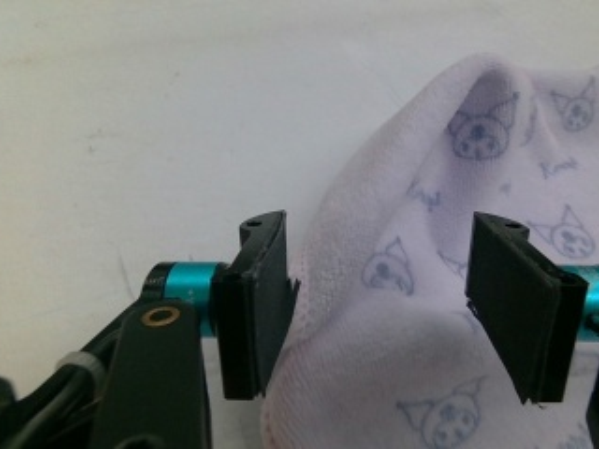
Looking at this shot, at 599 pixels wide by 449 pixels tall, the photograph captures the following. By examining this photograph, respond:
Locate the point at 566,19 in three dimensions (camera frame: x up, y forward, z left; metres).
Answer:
(0.160, 0.296, -0.208)

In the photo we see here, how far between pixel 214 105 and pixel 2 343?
0.128m

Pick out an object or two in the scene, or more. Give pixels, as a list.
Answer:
- towel [463,313]

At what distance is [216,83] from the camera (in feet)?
0.703

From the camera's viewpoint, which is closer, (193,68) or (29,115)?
(29,115)

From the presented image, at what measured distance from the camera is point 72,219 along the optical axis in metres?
0.160

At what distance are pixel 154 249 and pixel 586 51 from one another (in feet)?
1.022

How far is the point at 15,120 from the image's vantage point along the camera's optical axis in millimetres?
189

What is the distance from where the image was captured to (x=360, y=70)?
23.2 cm

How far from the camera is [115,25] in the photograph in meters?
0.238

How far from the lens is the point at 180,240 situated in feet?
0.517

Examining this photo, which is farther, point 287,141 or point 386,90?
point 386,90

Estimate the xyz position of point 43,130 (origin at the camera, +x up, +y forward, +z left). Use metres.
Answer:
(0.041, 0.187, 0.110)

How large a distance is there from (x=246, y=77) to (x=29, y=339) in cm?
15.3

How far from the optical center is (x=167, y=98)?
20.5cm

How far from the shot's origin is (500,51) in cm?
25.8

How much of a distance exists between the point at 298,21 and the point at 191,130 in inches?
4.62
